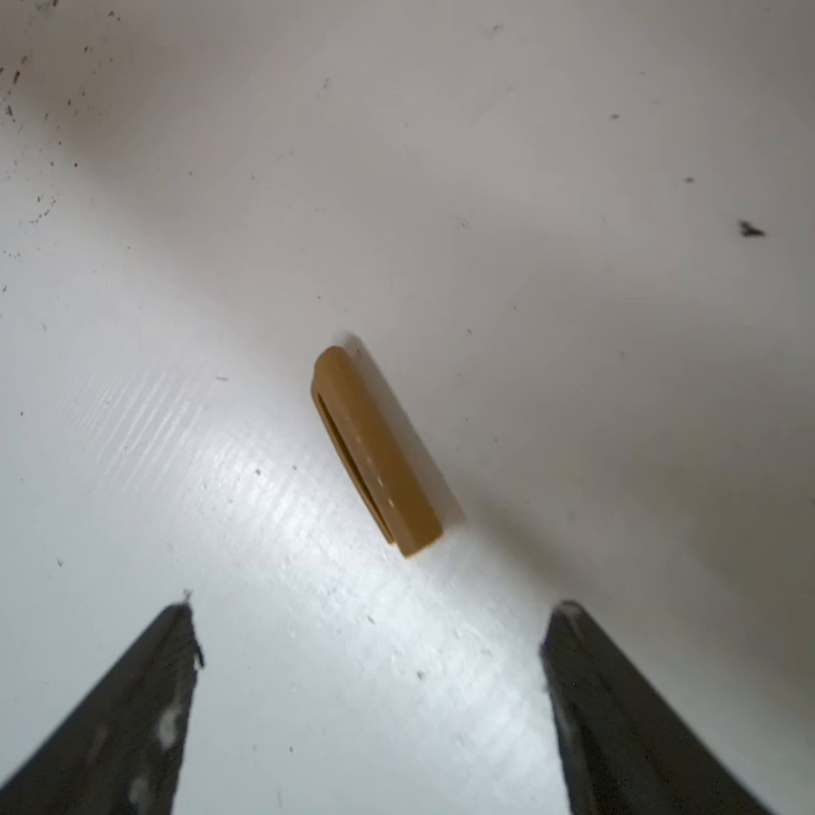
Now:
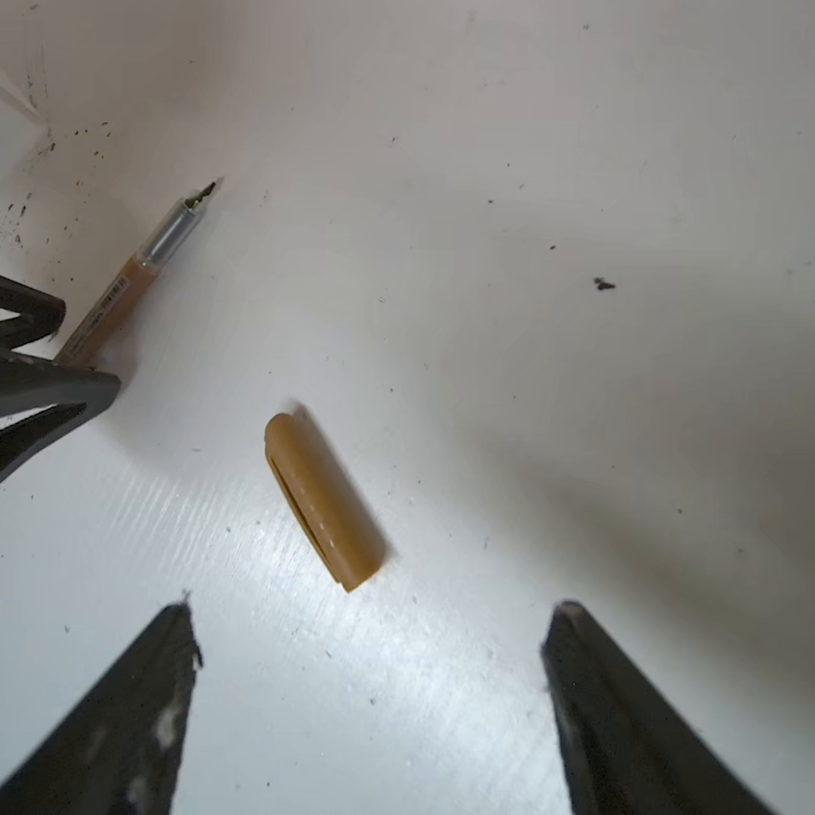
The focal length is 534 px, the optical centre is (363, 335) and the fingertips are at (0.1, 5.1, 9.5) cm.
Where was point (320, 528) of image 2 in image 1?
[377, 484]
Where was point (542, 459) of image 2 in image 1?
[651, 427]
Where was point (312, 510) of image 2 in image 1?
[369, 463]
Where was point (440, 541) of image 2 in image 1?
[515, 508]
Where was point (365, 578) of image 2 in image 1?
[425, 544]
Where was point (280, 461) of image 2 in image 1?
[330, 402]
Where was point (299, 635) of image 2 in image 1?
[337, 595]
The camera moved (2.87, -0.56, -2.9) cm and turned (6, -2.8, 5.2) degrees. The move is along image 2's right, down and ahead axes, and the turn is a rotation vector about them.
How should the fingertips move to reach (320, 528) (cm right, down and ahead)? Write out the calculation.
Match in image 1: (377, 484)
Lens distortion: small
Without the rotation = (377, 484) rotated by (-6, 2.8, -5.2) degrees = (421, 544)
Shift in x = 421 - 320 = 101 px
Pixels from centre = 421 - 363 = 58 px
Depth = (focal length * move right - pixels from centre * move ahead) / shift = (534 * 2.87 - 58 * (-2.9)) / 101 = (1532.58 - (-168.2)) / 101 = 1700.78 / 101 = 16.8 cm
Right of the camera ~ -1.3 cm
Down from the camera ~ 5.7 cm
Offset = (right, down, depth) - fingertips = (-1.3, 5.7, 16.8) - (0.1, 5.1, 9.5) = (-1.4, 0.6, 7.3) cm
Would closing now pinch that exact spot? no
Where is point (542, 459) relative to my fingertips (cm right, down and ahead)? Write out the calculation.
Match in image 1: (651, 427)
Lens distortion: small
Without the rotation = (651, 427) rotated by (-6, 2.8, -5.2) degrees = (703, 460)
Shift in x = 703 - 542 = 161 px
Pixels from centre = 703 - 363 = 340 px
Depth = (focal length * move right - pixels from centre * move ahead) / shift = (534 * 2.87 - 340 * (-2.9)) / 161 = (1532.58 - (-986)) / 161 = 2518.58 / 161 = 15.6 cm
Right of the camera ~ 5.3 cm
Down from the camera ~ 3.4 cm
Offset = (right, down, depth) - fingertips = (5.3, 3.4, 15.6) - (0.1, 5.1, 9.5) = (5.2, -1.7, 6.1) cm
Would closing now pinch that exact spot? no
